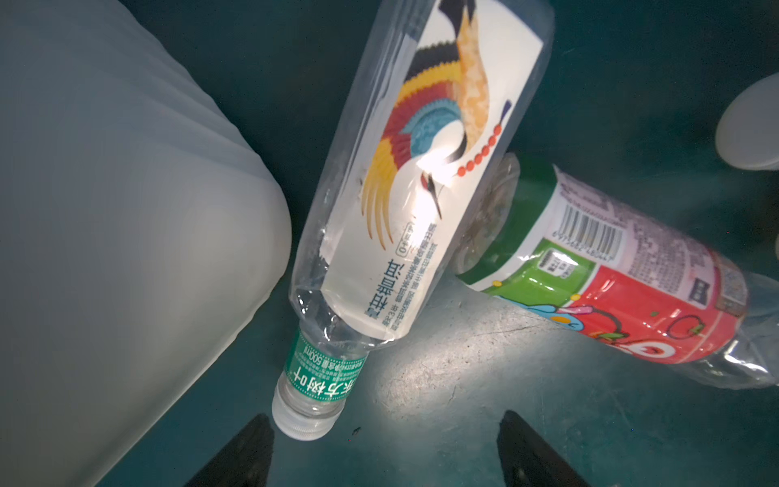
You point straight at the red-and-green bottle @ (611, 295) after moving ten centimetres right and two centimetres up.
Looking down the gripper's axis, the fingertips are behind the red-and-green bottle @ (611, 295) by four centimetres.
